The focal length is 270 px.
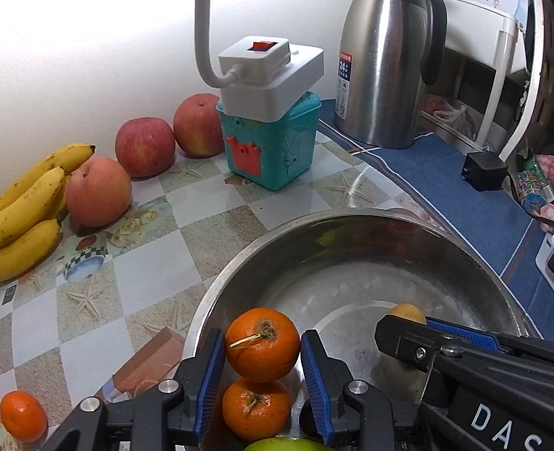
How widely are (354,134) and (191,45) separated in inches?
10.28

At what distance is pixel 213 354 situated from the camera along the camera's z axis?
93mm

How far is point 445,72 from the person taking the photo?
53.1cm

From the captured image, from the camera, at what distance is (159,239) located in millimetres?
220

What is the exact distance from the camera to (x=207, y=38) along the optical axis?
10.9 cm

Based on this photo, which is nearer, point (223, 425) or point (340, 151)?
point (223, 425)

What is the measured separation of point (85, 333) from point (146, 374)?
6.5cm

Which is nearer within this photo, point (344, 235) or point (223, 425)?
point (223, 425)

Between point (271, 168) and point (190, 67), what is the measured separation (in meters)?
0.221

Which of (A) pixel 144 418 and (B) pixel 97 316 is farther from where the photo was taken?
(B) pixel 97 316

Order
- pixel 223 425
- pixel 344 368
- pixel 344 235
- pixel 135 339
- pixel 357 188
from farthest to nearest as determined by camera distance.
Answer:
pixel 357 188 → pixel 344 235 → pixel 135 339 → pixel 223 425 → pixel 344 368

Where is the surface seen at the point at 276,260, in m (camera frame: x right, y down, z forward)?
(-0.001, 0.024, 0.178)

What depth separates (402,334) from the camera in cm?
10.1

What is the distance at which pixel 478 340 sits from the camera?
0.091 meters

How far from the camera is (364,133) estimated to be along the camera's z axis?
34.1 cm

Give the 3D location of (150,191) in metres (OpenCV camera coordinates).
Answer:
(-0.138, -0.041, 0.272)

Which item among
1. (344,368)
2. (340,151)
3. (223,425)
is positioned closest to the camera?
(344,368)

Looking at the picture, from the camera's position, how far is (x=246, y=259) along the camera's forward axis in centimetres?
16.5

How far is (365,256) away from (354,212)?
0.035 m

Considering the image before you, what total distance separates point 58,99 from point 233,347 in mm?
374

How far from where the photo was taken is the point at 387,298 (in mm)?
182

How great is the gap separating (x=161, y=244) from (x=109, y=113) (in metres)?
0.226

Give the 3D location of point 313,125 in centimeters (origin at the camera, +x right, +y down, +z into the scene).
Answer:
(3.6, -9.8, 24.7)
